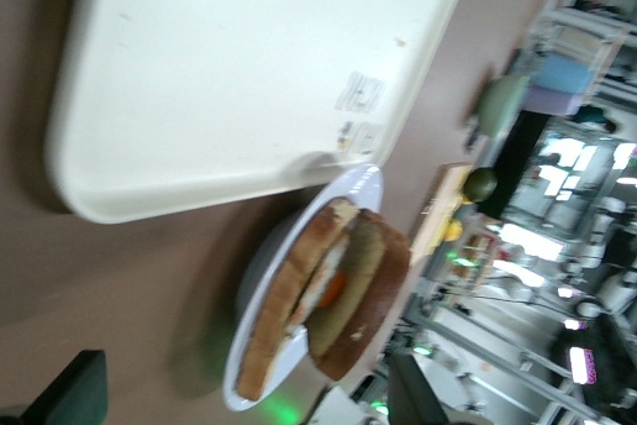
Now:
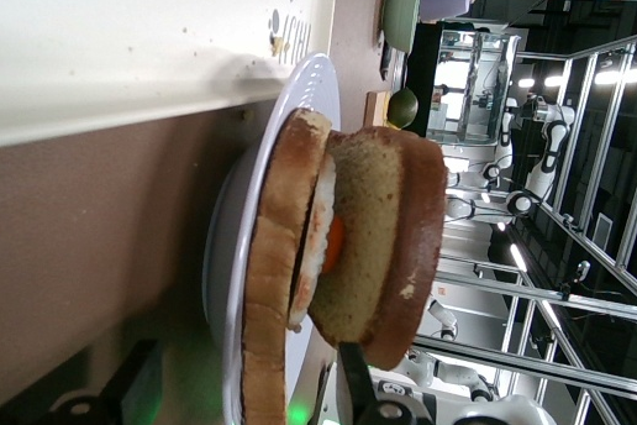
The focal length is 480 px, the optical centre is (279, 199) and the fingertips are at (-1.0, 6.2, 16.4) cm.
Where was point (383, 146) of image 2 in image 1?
[380, 241]
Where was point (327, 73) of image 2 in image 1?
[373, 175]
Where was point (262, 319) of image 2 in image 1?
[268, 321]
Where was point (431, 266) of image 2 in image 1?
[375, 327]
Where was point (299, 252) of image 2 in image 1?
[303, 289]
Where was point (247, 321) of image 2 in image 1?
[259, 320]
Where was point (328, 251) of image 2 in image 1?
[326, 294]
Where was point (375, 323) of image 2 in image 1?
[333, 347]
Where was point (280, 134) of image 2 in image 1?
[315, 215]
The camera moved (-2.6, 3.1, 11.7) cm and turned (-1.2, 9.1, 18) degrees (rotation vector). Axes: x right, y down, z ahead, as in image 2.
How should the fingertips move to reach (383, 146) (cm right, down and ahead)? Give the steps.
Match in image 1: (380, 241)
Lens distortion: small
With the camera's turn undone = (380, 241) rotated by (1.2, -9.1, -18) degrees = (310, 209)
Shift in x = 310 - 383 = -73 px
Pixels from centre = 310 - 279 = 31 px
Depth = (focal length * move right - pixels from centre * move ahead) / shift = (480 * (-2.6) - 31 * 11.7) / (-73) = (-1248 - 362.7) / (-73) = -1610.7 / (-73) = 22.1 cm
Right of the camera = (x - centre x) * depth / focal length = (383 - 279) * 22.1 / 480 = 4.8 cm
Down from the camera = (y - centre y) * depth / focal length = (146 - 199) * 22.1 / 480 = -2.4 cm
Offset = (right, down, depth) - fingertips = (4.8, -2.4, 22.1) - (-1.0, 6.2, 16.4) = (5.8, -8.6, 5.7) cm
If I closed now, would that point be between the fingertips? no
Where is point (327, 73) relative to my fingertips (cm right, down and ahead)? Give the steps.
Match in image 1: (373, 175)
Lens distortion: small
With the camera's turn undone = (373, 175) rotated by (1.2, -9.1, -18) degrees = (284, 150)
Shift in y = 150 - 73 = 77 px
Pixels from centre = 150 - 199 = -49 px
Depth = (focal length * move down - pixels from centre * move ahead) / shift = (480 * 3.1 - (-49) * 11.7) / 77 = (1488 - (-573.3)) / 77 = 2061.3 / 77 = 26.8 cm
Right of the camera = (x - centre x) * depth / focal length = (327 - 279) * 26.8 / 480 = 2.7 cm
Down from the camera = (y - centre y) * depth / focal length = (73 - 199) * 26.8 / 480 = -7.0 cm
Offset = (right, down, depth) - fingertips = (2.7, -7.0, 26.8) - (-1.0, 6.2, 16.4) = (3.7, -13.2, 10.4) cm
If I closed now, would that point be between the fingertips? no
